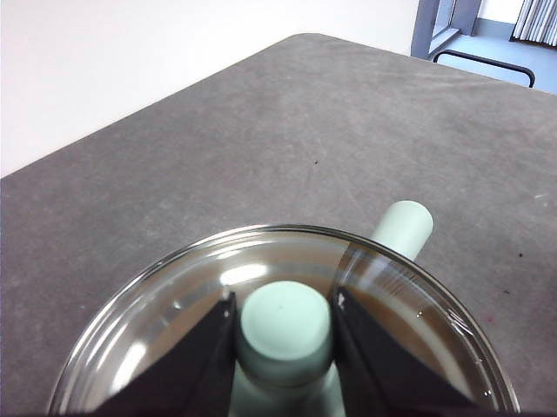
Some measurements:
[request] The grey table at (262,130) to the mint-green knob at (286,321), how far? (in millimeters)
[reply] Approx. 466 mm
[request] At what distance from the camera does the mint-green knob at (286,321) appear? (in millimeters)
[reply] Approx. 112 mm
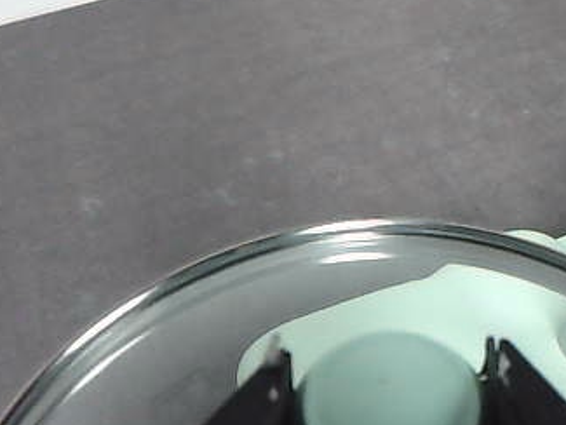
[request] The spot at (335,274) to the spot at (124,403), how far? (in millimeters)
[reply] Approx. 54 mm
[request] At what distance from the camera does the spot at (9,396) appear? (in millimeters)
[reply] Approx. 437 mm
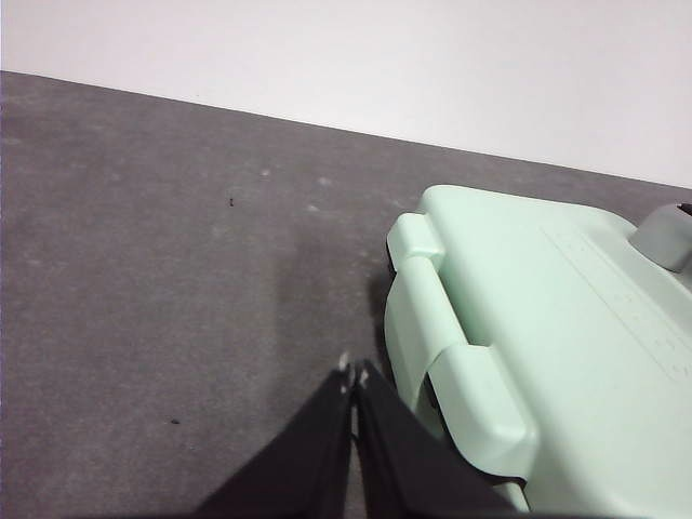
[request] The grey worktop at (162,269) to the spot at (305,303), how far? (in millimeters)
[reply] Approx. 101 mm
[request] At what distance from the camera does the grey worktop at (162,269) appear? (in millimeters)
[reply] Approx. 342 mm
